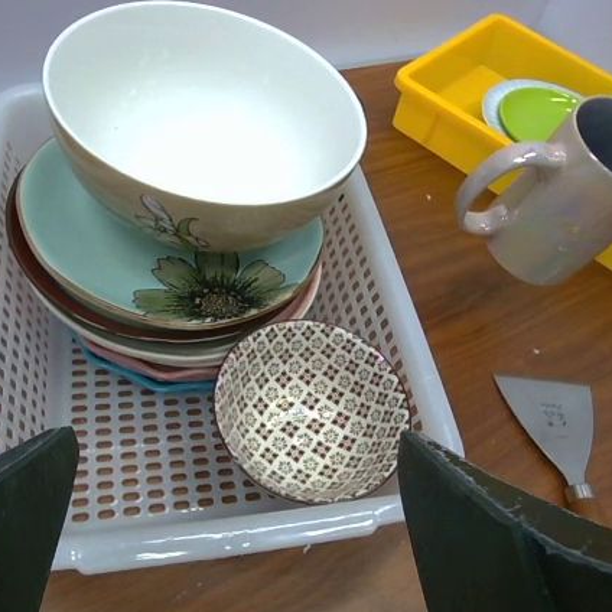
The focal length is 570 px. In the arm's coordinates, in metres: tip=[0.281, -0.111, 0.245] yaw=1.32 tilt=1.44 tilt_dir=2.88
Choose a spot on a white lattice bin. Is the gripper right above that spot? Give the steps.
White lattice bin: pixel (162, 497)
Spot straight below the gripper: (195, 606)
Gap right in the image: about -0.026 m
Gap up in the image: about 0.065 m
Image right, in the arm's axes = (cos(yaw), sin(yaw)) = (cos(1.32), sin(1.32)) = (0.248, 0.969)
Image up, in the arm's axes = (-sin(yaw), cos(yaw)) = (-0.969, 0.248)
Move = gap right * image right + gap up * image up = -0.026 * (0.248, 0.969) + 0.065 * (-0.969, 0.248) = (-0.069, -0.009) m
Goal = tip + move = (0.281, -0.111) + (-0.069, -0.009) = (0.212, -0.120) m
Distance to move = sqrt((-0.069)^2 + (-0.009)^2) = 0.070 m
Lined up (within 0.02 m)? 0.070 >= 0.02, so no
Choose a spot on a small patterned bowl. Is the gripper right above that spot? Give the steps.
Small patterned bowl: pixel (312, 412)
Spot straight below the gripper: (195, 606)
Gap right in the image: about 0.067 m
Gap up in the image: about 0.113 m
Image right, in the arm's axes = (cos(yaw), sin(yaw)) = (cos(1.32), sin(1.32)) = (0.248, 0.969)
Image up, in the arm's axes = (-sin(yaw), cos(yaw)) = (-0.969, 0.248)
Move = gap right * image right + gap up * image up = 0.067 * (0.248, 0.969) + 0.113 * (-0.969, 0.248) = (-0.093, 0.093) m
Goal = tip + move = (0.281, -0.111) + (-0.093, 0.093) = (0.188, -0.018) m
Distance to move = sqrt((-0.093)^2 + 0.093^2) = 0.132 m
Lined up (within 0.02 m)? 0.132 >= 0.02, so no
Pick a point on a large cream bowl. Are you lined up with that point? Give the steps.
Large cream bowl: pixel (204, 123)
Spot straight below the gripper: (195, 606)
Gap right in the image: about -0.020 m
Gap up in the image: about 0.280 m
Image right, in the arm's axes = (cos(yaw), sin(yaw)) = (cos(1.32), sin(1.32)) = (0.248, 0.969)
Image up, in the arm's axes = (-sin(yaw), cos(yaw)) = (-0.969, 0.248)
Move = gap right * image right + gap up * image up = -0.020 * (0.248, 0.969) + 0.280 * (-0.969, 0.248) = (-0.276, 0.050) m
Goal = tip + move = (0.281, -0.111) + (-0.276, 0.050) = (0.005, -0.061) m
Distance to move = sqrt((-0.276)^2 + 0.050^2) = 0.280 m
Lined up (within 0.02 m)? 0.280 >= 0.02, so no
